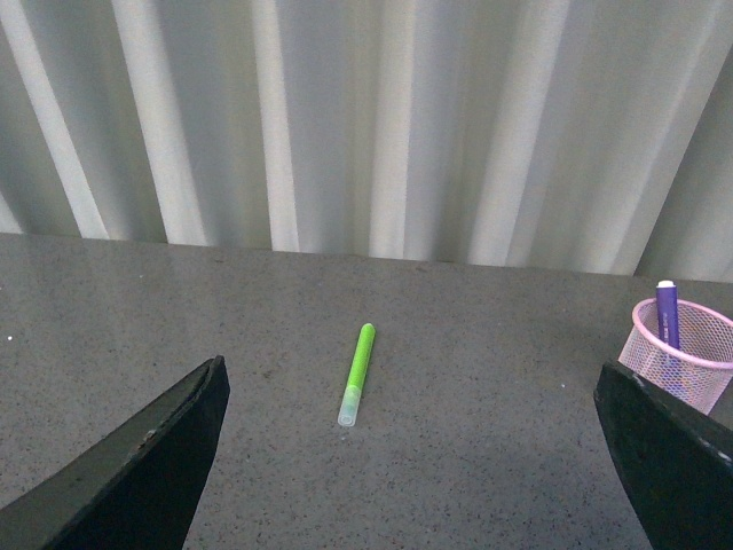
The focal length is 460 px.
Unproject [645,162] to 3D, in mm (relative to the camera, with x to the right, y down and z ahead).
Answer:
(347, -148, 564)

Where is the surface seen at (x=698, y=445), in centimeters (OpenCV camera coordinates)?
(5.3, 2.6, 7.2)

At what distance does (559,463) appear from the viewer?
1.250 ft

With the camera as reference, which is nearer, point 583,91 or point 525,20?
point 525,20

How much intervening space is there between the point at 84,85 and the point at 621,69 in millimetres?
667

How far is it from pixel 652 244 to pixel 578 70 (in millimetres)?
292

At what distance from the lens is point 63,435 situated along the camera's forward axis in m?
0.384

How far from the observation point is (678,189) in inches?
24.38

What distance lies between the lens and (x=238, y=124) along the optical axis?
0.619 metres

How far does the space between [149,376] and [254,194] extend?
1.045ft

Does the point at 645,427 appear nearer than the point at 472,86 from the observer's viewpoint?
Yes

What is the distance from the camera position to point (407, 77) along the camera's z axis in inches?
20.76

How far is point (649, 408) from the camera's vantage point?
8.2 centimetres

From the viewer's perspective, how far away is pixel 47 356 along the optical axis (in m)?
0.468

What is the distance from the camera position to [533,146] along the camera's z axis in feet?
1.850

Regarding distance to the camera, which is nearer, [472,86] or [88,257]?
[472,86]

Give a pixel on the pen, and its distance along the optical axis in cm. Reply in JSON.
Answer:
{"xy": [667, 315], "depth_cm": 41.1}

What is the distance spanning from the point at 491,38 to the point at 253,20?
272 millimetres

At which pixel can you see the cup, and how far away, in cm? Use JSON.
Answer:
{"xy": [686, 356], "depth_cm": 36.1}
